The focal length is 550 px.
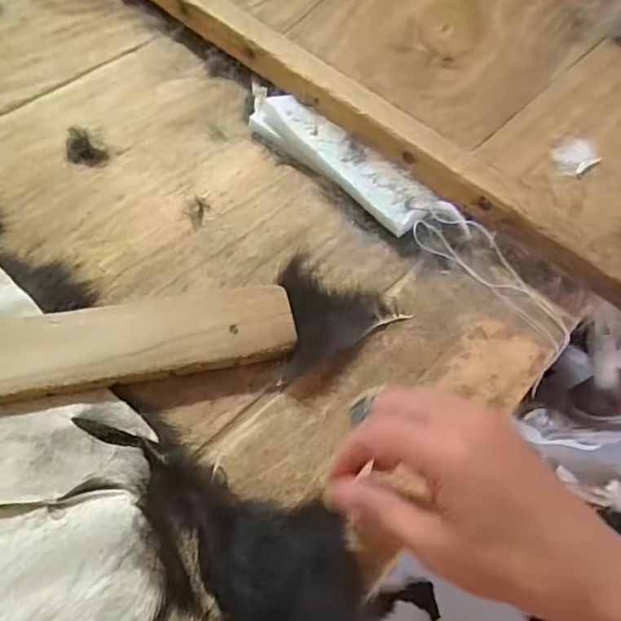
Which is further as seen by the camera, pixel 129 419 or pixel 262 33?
pixel 262 33

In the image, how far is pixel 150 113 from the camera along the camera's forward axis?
0.437 metres

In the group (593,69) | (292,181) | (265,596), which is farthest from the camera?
(593,69)

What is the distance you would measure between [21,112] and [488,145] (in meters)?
0.355

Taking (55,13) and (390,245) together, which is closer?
(390,245)

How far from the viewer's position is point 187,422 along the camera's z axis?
31.0 cm

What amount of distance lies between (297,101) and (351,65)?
2.06 inches

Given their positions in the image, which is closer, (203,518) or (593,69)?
(203,518)

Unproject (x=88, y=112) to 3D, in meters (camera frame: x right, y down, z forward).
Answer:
(-0.175, -0.156, 0.435)

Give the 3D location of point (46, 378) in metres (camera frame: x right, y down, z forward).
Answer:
(-0.140, 0.036, 0.292)

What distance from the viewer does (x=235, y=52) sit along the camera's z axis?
17.58 inches

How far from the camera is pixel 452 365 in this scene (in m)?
0.343

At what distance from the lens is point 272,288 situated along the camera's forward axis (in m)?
0.340

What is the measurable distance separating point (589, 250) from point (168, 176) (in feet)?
0.950

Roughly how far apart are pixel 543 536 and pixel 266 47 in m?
0.382

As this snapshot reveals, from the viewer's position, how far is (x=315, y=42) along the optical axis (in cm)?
43.8

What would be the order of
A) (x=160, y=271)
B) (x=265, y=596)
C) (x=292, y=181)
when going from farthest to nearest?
(x=292, y=181)
(x=160, y=271)
(x=265, y=596)

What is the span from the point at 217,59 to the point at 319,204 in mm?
166

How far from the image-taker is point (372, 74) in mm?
423

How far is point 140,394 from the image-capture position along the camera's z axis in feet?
1.018

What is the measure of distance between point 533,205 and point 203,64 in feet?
0.959

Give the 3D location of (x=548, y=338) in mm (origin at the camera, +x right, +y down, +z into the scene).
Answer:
(154, 18, 358)

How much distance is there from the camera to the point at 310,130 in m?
0.407
